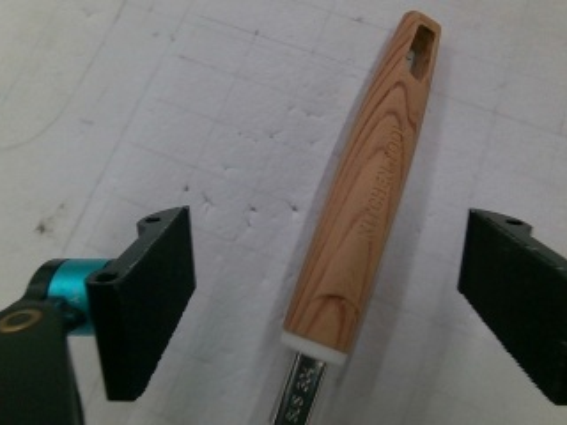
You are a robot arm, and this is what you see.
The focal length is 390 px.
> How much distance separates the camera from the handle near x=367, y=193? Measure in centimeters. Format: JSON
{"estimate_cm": 11.3}
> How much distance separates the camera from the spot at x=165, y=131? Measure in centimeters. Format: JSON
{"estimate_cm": 14.2}
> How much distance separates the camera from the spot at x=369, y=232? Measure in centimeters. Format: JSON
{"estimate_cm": 11.1}
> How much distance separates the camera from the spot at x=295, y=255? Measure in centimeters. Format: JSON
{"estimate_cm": 13.0}
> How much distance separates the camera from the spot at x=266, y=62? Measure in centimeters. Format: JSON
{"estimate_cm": 14.7}
